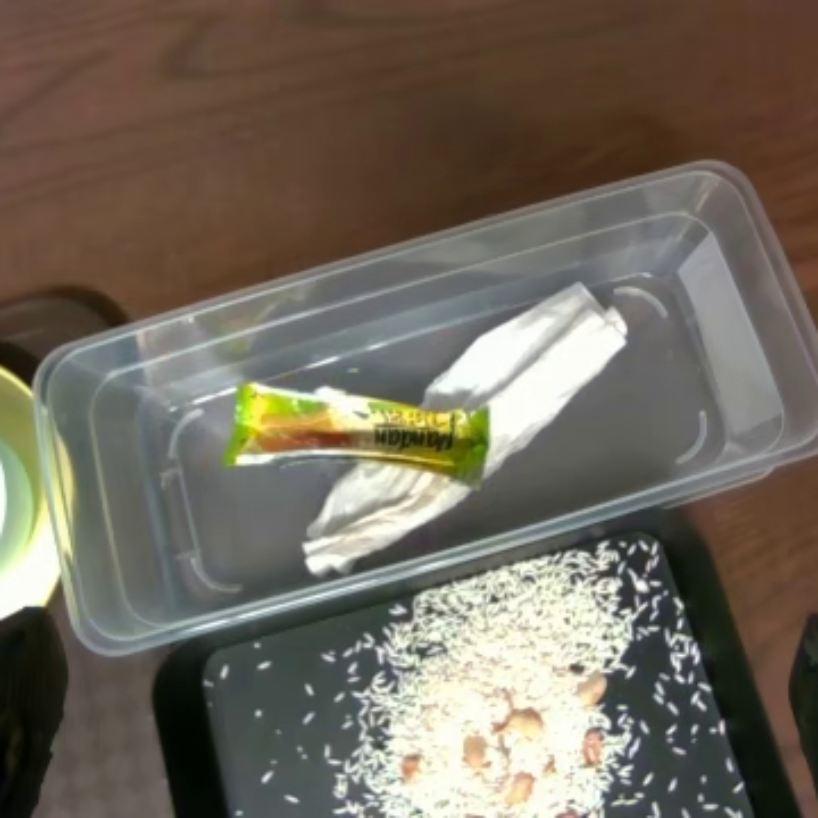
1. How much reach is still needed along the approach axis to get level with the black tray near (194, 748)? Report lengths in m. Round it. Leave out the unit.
0.19
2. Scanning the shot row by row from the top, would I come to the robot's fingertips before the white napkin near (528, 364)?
no
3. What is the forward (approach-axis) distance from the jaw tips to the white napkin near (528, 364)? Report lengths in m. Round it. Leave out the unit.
0.28
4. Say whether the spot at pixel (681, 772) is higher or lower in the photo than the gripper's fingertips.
lower
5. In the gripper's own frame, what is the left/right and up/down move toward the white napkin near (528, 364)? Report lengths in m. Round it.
0.05 right and 0.07 down
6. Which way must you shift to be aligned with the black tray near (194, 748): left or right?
left
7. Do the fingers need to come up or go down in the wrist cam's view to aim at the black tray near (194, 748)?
down
